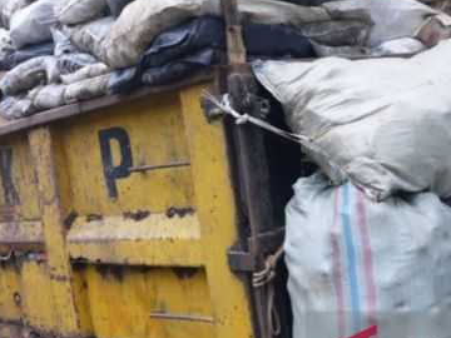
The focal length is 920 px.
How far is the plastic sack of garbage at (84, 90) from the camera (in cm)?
330.1
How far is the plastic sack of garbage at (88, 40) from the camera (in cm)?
335.4
